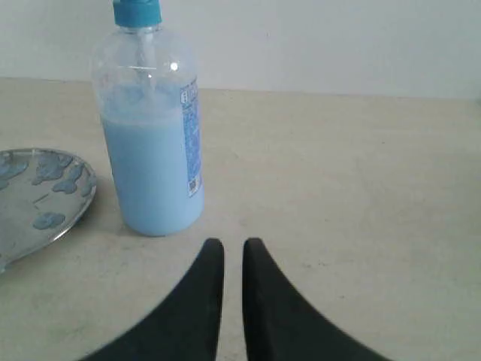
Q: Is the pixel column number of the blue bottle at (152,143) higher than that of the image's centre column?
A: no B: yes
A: A: no
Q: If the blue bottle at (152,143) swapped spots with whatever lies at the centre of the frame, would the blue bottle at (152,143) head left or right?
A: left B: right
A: B: right
